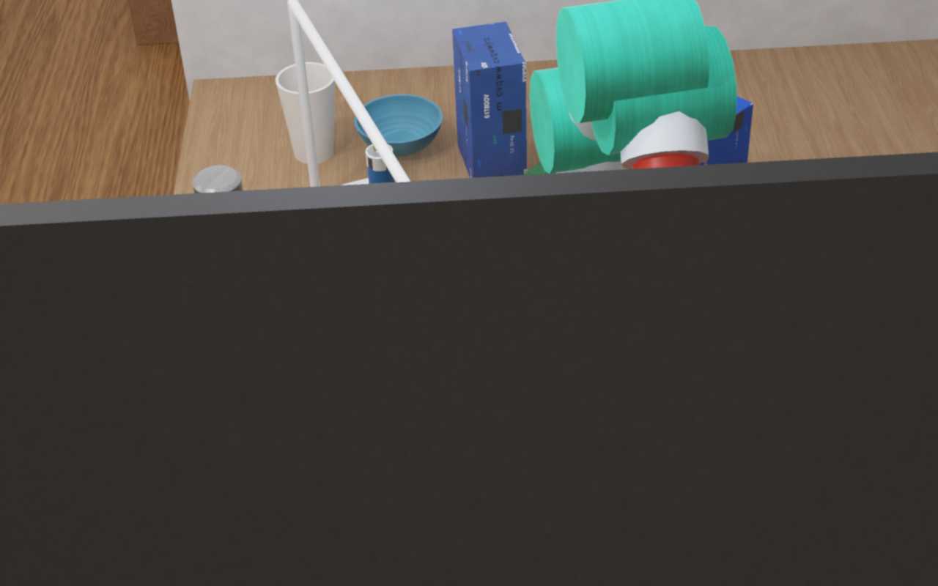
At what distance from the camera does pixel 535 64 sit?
204.6cm

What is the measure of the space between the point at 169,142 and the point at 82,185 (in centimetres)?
24.2

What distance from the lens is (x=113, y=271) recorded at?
0.821 m

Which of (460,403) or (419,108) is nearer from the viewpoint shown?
(460,403)

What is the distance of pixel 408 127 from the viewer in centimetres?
192.6

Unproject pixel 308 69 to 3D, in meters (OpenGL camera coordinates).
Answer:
(-0.200, 0.278, -1.860)

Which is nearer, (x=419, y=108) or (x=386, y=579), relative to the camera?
(x=386, y=579)

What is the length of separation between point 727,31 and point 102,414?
1.351 metres

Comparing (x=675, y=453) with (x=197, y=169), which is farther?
(x=197, y=169)

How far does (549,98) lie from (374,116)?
438 mm

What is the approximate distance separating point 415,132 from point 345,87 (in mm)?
435

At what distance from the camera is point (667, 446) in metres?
0.930

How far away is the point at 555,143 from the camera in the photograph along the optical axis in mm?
1536

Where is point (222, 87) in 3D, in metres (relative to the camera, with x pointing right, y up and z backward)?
(-0.334, 0.278, -2.029)

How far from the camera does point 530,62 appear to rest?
6.728ft

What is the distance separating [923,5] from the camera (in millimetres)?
2027

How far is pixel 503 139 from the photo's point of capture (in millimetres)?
1790
